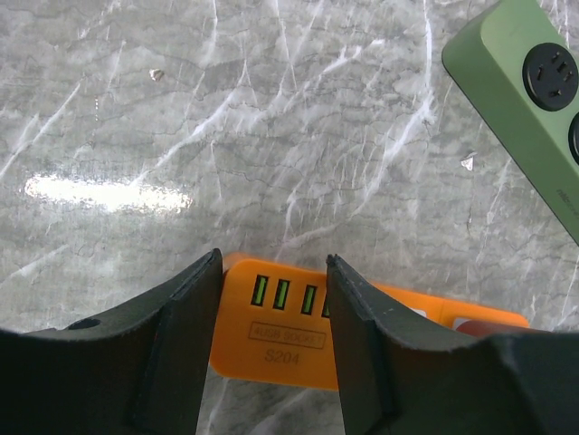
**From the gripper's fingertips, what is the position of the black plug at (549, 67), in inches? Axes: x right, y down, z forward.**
[5.7, -3.9, 1.5]

